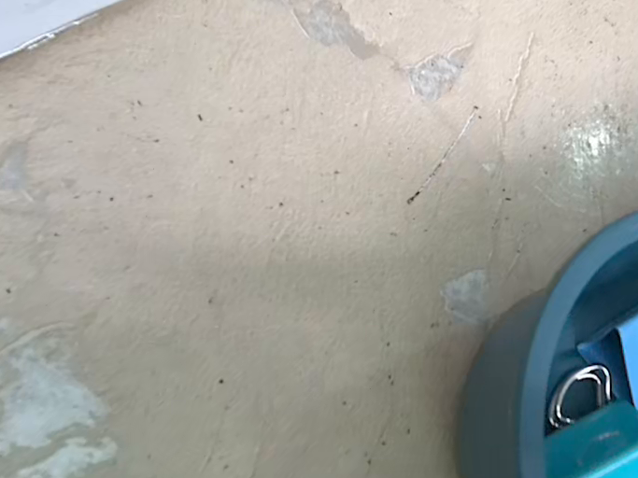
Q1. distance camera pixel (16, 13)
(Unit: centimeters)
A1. About 17.8 cm from the camera.

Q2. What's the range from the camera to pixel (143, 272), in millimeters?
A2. About 171 mm from the camera.

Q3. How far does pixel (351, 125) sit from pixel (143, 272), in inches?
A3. About 2.6 in, straight-line.

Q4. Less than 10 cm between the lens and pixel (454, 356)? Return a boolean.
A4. False

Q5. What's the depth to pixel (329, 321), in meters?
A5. Roughly 0.174 m from the viewpoint.

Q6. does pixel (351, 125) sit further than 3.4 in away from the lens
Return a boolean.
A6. True

